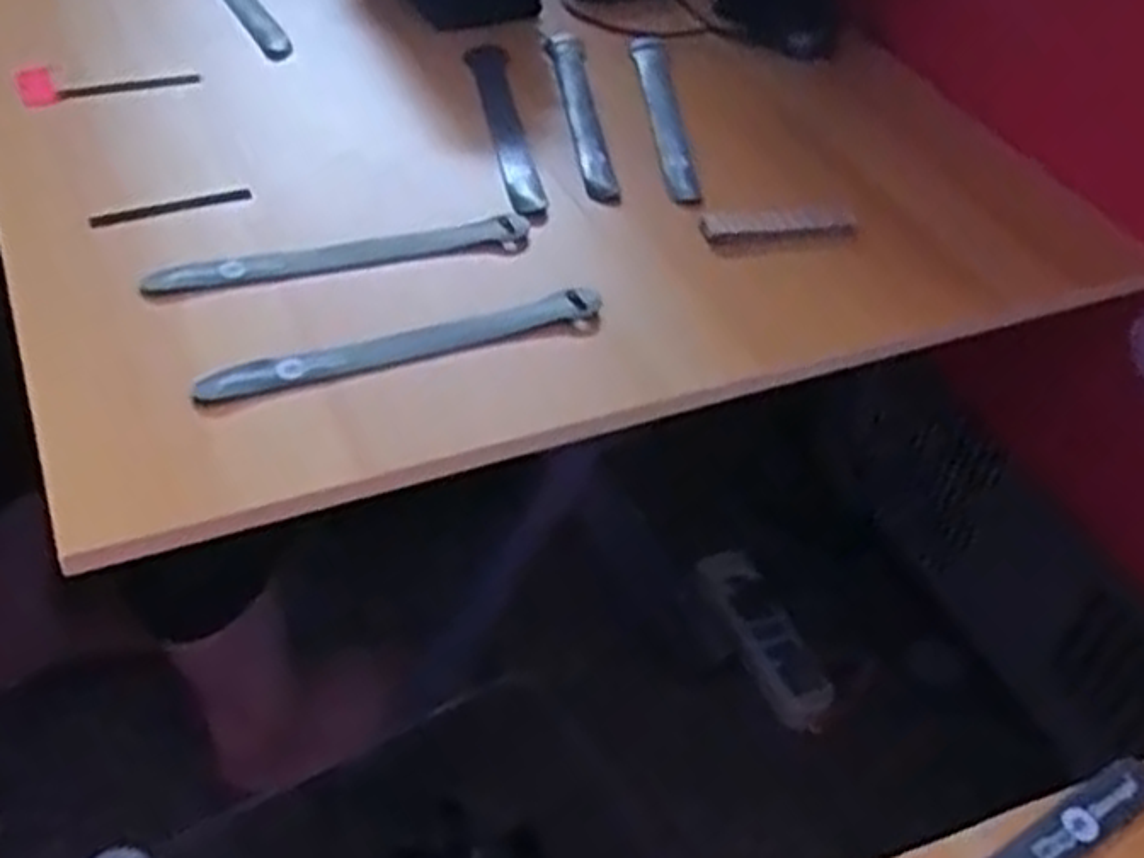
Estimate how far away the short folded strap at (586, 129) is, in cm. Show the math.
Edge pixels: (559, 33), (608, 204)
Actual size ≈ 11.5 cm
Size in pixels = √((608 - 559)² + (204 - 33)²) = 178 px
Focal length ≈ 1170 px
Depth = focal length × actual size / size in pixels = 1170 × 11.5 / 178 = 75.6 cm
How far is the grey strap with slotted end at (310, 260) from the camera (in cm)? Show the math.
Edge pixels: (141, 280), (528, 231)
Actual size ≈ 19.8 cm
Size in pixels = √((528 - 141)² + (280 - 231)²) = 390 px
Depth = focal length × actual size / size in pixels = 1170 × 19.8 / 390 = 59.4 cm
